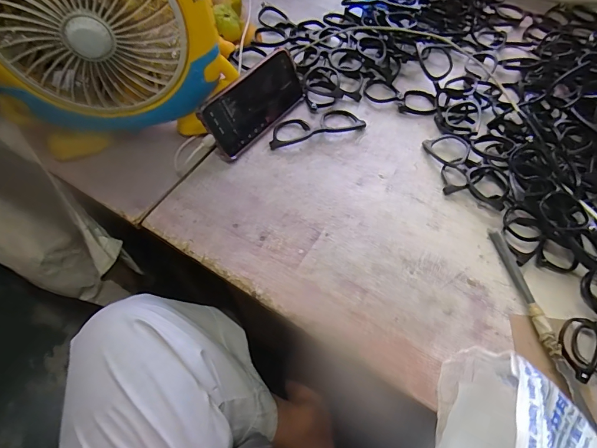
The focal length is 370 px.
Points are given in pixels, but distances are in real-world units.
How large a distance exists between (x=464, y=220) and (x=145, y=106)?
1.405 feet

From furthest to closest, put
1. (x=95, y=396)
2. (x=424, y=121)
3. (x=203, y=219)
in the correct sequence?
(x=424, y=121)
(x=203, y=219)
(x=95, y=396)

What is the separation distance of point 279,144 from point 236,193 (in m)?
0.097

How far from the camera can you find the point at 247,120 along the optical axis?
0.504 metres

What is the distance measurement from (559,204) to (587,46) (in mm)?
279

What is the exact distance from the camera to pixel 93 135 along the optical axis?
1.657 feet

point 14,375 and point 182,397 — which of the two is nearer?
point 182,397

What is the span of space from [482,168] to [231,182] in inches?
13.11

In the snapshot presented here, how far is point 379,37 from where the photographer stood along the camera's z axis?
23.39 inches

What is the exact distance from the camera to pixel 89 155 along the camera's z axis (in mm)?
510

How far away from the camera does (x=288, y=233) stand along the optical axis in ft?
1.495

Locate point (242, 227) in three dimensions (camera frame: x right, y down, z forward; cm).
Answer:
(-6.7, 0.4, 45.9)

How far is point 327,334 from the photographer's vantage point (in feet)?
1.291

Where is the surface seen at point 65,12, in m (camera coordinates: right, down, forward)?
(-0.222, -0.203, 0.371)

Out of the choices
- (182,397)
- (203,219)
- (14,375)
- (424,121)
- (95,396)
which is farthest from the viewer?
(14,375)

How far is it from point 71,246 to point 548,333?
0.884m

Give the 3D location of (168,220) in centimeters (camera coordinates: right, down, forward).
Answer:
(-15.6, -0.4, 46.1)

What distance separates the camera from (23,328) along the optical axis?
110.1 centimetres

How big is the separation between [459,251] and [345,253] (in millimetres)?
142

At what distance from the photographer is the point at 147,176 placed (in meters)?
0.491

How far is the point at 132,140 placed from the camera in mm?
516

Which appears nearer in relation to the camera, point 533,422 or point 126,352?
point 533,422

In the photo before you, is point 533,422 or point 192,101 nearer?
point 533,422
